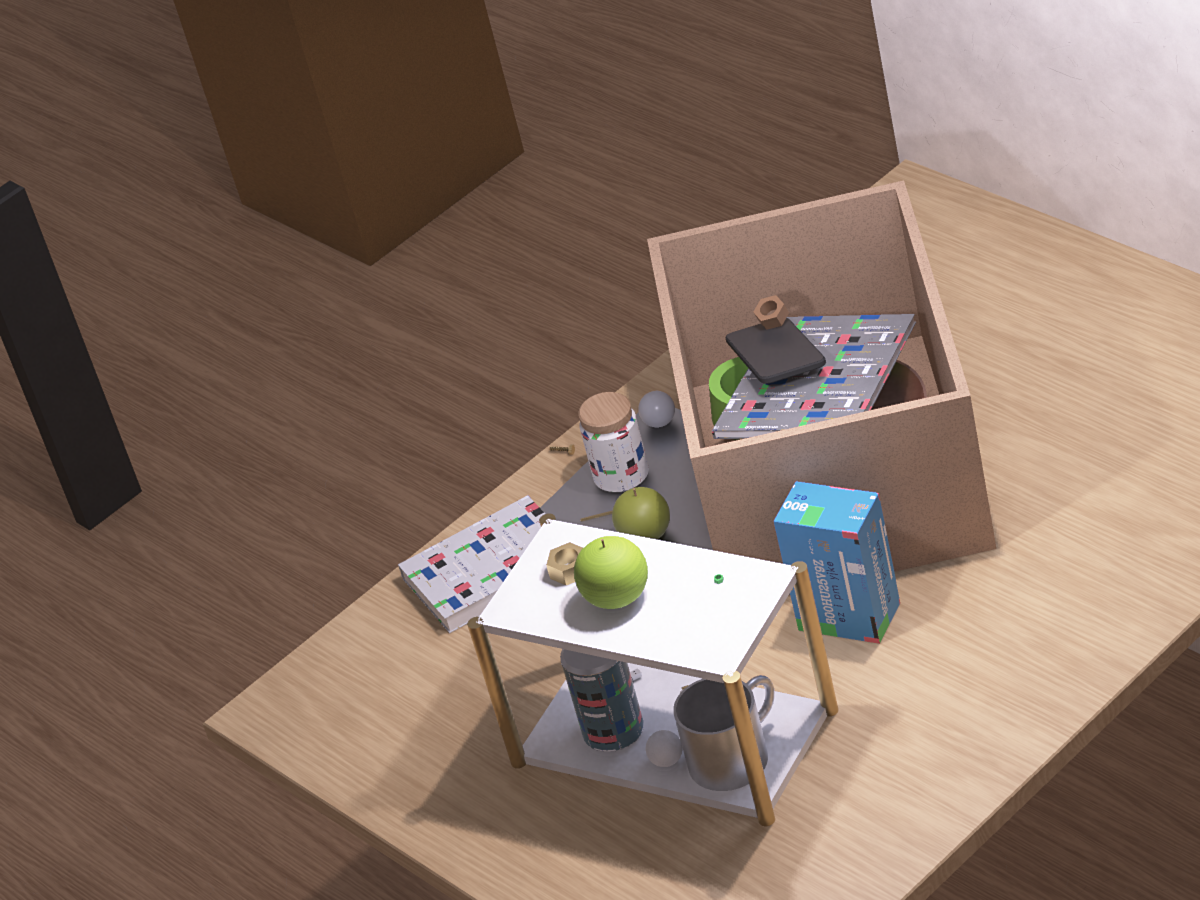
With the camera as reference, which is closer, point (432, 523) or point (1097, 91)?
point (1097, 91)

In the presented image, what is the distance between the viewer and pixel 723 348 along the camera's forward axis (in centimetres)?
388.5

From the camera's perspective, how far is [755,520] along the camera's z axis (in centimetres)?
354.3

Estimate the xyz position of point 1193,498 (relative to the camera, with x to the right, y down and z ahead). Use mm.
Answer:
(646, 53, 3604)

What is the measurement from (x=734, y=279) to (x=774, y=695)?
1.956 feet

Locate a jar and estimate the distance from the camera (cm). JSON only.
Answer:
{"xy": [612, 442], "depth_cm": 374.9}

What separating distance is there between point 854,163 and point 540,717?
200.1cm

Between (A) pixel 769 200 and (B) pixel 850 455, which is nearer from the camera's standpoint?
(B) pixel 850 455

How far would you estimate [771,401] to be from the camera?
3613 mm

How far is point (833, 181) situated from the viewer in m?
5.32

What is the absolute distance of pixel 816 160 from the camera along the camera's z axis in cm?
537.2

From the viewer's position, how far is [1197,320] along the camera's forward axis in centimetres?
383.0

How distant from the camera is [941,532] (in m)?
3.58

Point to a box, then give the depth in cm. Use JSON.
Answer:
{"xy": [841, 558], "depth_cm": 346.5}

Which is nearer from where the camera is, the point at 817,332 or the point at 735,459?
the point at 735,459

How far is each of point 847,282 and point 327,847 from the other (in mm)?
1128

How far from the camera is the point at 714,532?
3548mm

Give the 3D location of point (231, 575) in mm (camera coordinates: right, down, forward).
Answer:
(-543, 185, 4879)

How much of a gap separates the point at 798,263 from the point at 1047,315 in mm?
311
